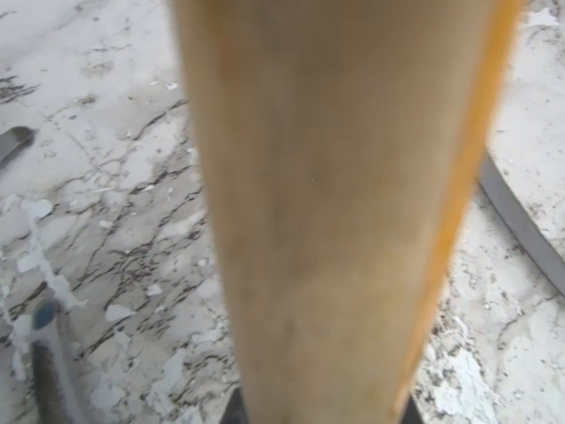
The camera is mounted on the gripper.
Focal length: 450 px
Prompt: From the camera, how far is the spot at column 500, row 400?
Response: Close to 185 millimetres.

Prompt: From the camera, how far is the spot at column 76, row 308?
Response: Close to 168 millimetres.

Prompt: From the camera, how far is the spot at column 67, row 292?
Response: Close to 169 millimetres.

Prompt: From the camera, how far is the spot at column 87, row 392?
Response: Close to 162 millimetres.

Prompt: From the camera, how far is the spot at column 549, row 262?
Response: Close to 197 millimetres.

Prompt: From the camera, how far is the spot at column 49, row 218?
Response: Close to 174 millimetres.

